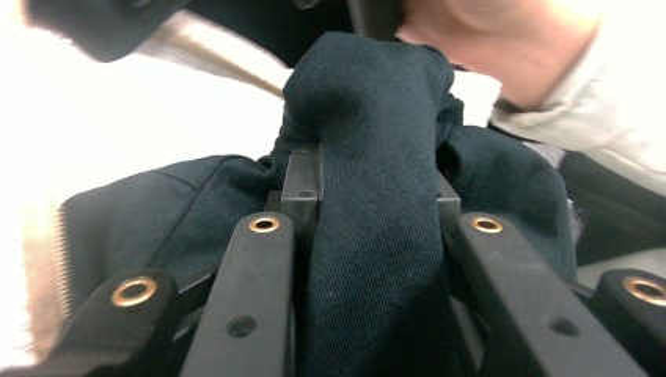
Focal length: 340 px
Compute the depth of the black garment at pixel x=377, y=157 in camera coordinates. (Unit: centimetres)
It's 8.6 cm away.
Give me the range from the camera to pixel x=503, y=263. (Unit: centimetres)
6.4 cm.
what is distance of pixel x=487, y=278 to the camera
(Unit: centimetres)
Approximately 6.0 cm.
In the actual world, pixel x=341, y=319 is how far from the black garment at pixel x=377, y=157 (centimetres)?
Just about 3.9 cm.
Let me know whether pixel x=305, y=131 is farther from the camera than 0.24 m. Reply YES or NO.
NO.
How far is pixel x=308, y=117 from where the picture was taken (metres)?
Approximately 0.103 m.
